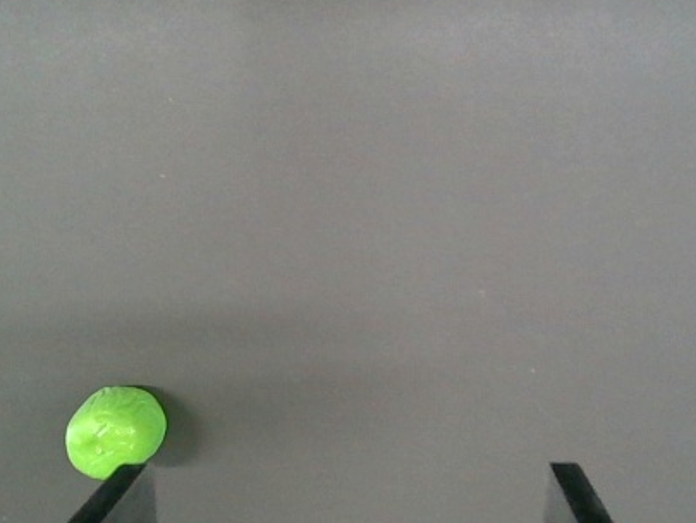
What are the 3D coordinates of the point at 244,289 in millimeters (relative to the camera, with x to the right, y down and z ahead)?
(-90, 25, 592)

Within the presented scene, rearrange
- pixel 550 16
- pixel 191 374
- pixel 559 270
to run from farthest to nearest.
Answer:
pixel 191 374
pixel 559 270
pixel 550 16

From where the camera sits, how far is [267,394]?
0.611m

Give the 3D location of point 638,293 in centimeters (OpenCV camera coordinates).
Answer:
(25.5, 2.8, 57.2)

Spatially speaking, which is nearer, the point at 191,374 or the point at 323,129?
the point at 323,129

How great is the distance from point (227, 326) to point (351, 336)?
111mm

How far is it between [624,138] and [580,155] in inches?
1.57

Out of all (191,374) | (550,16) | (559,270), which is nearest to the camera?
(550,16)

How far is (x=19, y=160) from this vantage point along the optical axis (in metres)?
0.581

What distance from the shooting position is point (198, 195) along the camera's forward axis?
0.578 meters

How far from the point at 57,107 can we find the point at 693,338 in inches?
23.14

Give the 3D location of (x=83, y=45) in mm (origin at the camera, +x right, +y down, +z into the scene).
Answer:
(-219, -179, 558)

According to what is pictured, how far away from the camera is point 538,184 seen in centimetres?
55.9

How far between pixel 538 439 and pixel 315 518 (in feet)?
0.730

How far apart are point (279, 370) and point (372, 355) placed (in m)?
0.085

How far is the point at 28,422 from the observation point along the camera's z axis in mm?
630

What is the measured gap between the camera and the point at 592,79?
0.539m

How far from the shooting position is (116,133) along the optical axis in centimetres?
57.1

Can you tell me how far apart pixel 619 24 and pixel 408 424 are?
389mm

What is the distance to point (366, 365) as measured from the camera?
1.968 feet

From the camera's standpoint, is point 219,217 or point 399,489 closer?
point 219,217

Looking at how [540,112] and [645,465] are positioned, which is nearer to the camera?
[540,112]

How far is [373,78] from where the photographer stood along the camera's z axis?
54.9 centimetres
